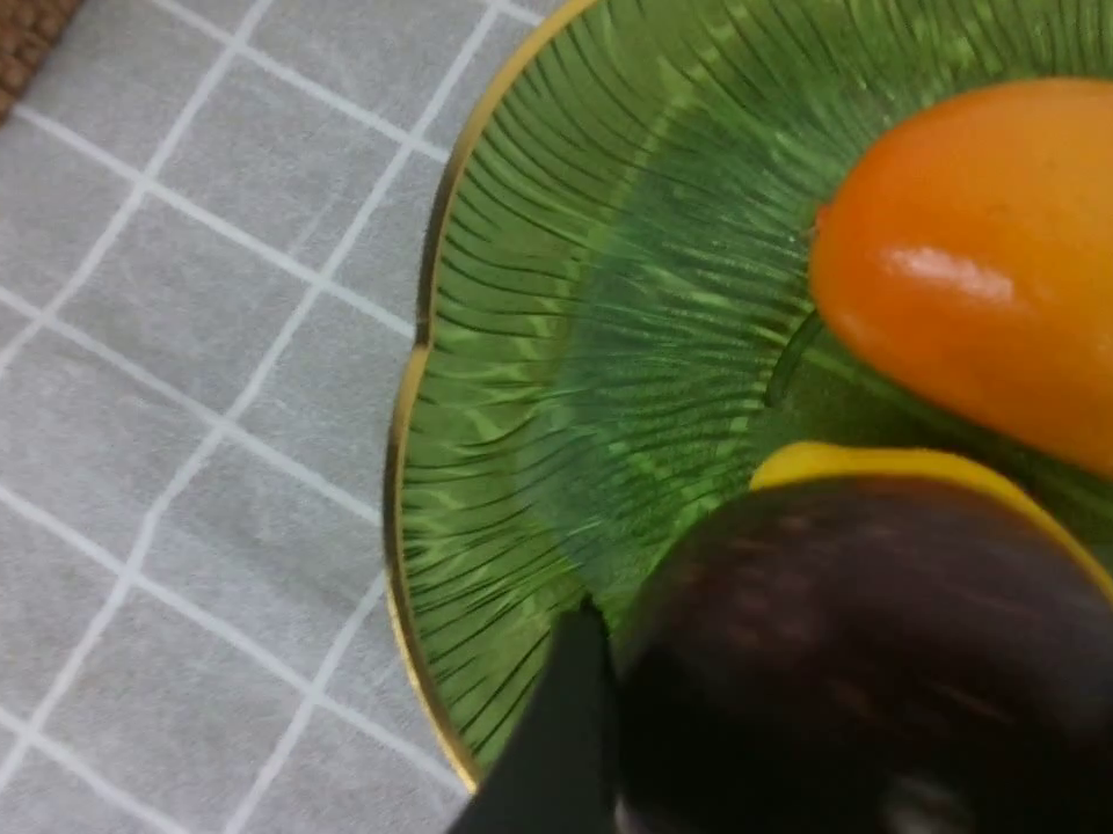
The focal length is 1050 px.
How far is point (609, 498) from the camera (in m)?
0.226
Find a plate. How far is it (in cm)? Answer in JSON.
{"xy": [627, 360], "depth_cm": 23.3}
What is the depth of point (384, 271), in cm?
24.5
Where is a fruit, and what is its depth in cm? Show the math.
Pixel: (1019, 253)
Edge pixels: (1019, 82), (1019, 439)
Size in the image = 439 − 82 = 357 px
Real size ≈ 6.1 cm
Depth = focal length × real size / size in the image = 1050 × 6.1 / 357 = 17.9 cm
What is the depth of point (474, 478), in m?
0.214
